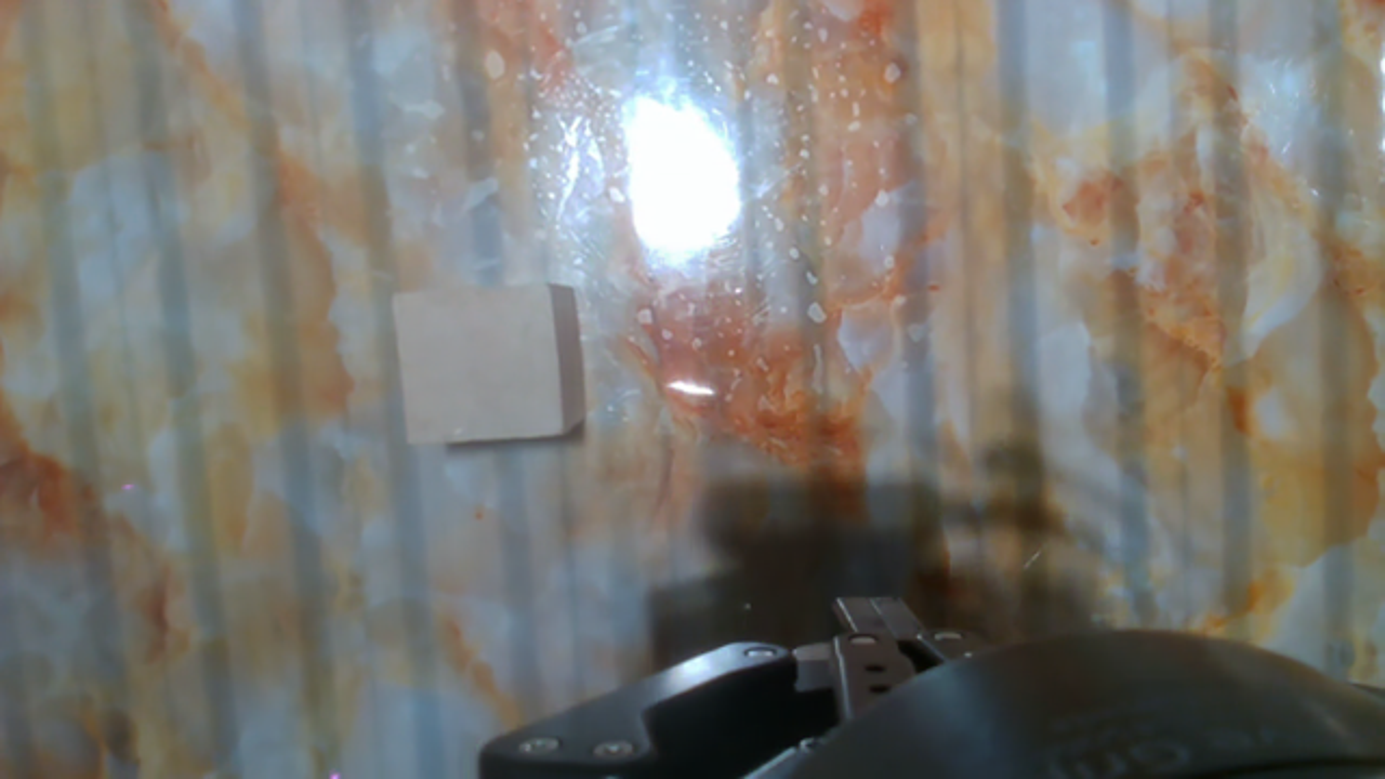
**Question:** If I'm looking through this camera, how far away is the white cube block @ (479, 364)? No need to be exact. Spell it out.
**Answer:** thirty-six centimetres

